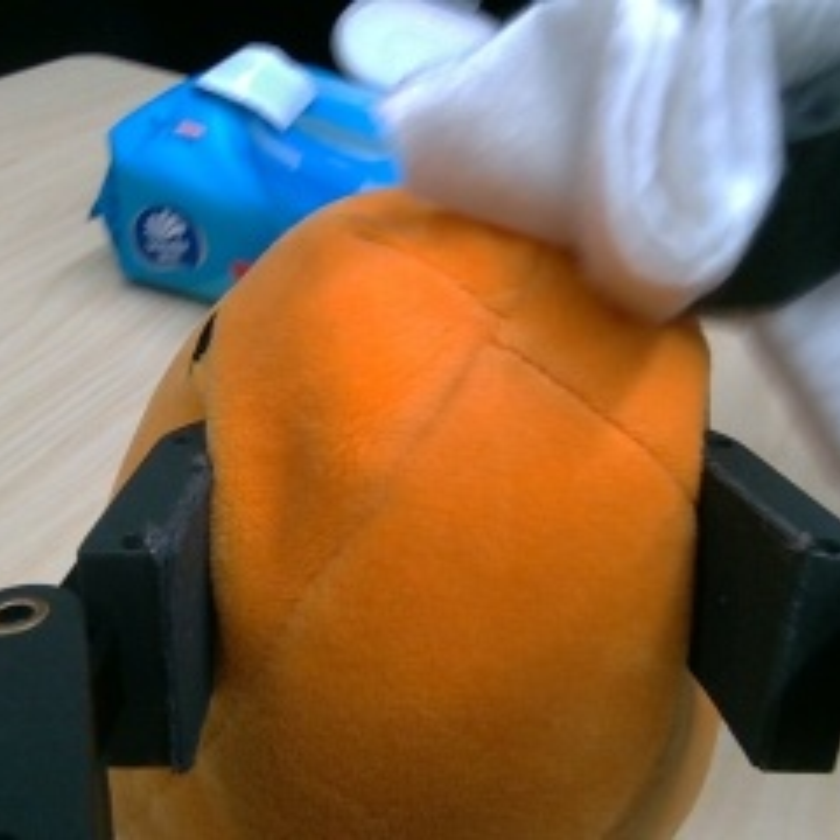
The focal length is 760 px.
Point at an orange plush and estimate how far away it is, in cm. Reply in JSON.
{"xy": [453, 418], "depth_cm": 7.6}
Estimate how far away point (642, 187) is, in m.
0.076
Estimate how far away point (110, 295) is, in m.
0.335
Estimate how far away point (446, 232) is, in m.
0.080
